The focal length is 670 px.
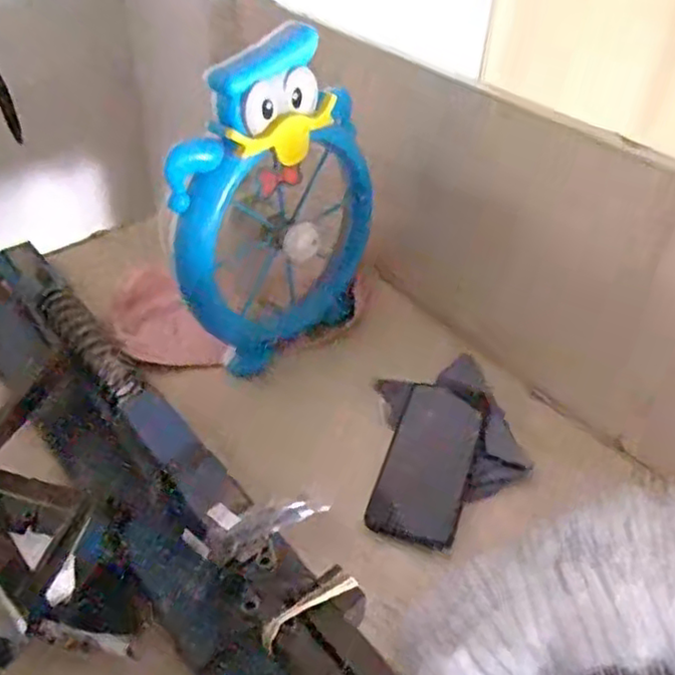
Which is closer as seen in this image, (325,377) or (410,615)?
(410,615)

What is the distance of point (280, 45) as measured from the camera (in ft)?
1.80

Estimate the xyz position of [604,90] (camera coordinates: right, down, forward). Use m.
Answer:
(0.734, -0.678, 1.841)

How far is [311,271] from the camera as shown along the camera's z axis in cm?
70.8

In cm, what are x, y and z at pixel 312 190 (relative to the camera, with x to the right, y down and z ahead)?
(-2.5, -14.8, 67.3)

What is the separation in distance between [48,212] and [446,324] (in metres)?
0.80

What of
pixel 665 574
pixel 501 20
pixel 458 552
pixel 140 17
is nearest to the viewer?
pixel 665 574

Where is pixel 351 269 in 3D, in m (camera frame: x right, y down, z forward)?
(0.015, -0.073, 0.719)

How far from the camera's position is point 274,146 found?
0.57 metres

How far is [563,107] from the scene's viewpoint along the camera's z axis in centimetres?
180.7

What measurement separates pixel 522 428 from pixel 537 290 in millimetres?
143

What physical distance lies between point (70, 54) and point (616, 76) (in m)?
1.48

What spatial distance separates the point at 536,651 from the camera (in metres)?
0.40

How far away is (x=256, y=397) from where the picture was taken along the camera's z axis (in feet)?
2.32

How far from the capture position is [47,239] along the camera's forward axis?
3.970 feet

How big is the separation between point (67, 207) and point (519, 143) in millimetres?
868

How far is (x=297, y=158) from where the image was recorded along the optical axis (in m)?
0.60

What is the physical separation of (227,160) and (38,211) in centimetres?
73.4

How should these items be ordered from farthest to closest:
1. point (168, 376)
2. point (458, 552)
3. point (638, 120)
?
1. point (638, 120)
2. point (168, 376)
3. point (458, 552)

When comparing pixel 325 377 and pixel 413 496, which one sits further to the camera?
pixel 325 377

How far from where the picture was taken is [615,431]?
619 mm

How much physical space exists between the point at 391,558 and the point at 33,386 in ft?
1.08

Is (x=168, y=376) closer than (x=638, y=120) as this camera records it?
Yes
